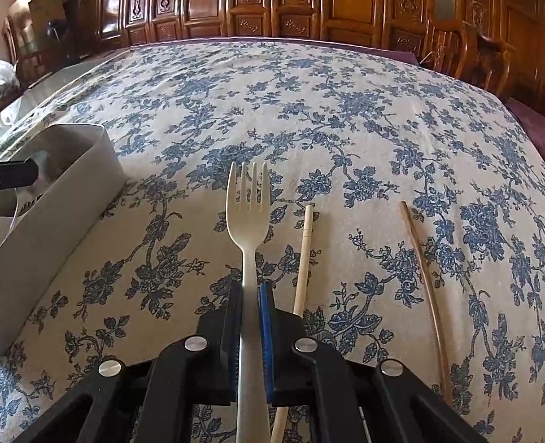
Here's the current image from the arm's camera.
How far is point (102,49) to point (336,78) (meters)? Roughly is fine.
Around 1.79 m, point to point.

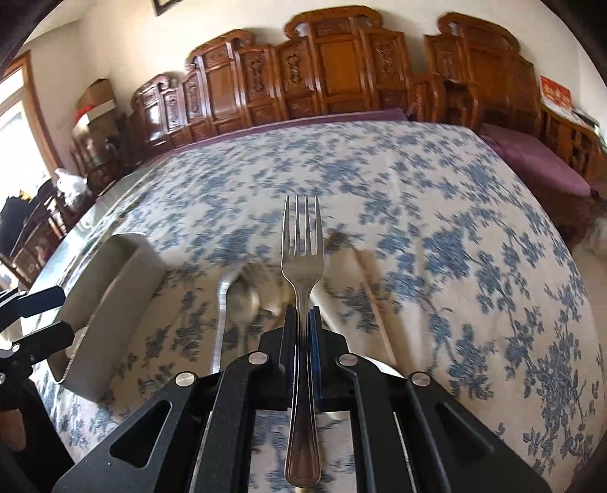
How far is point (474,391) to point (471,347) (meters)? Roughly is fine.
Around 0.04 m, point to point.

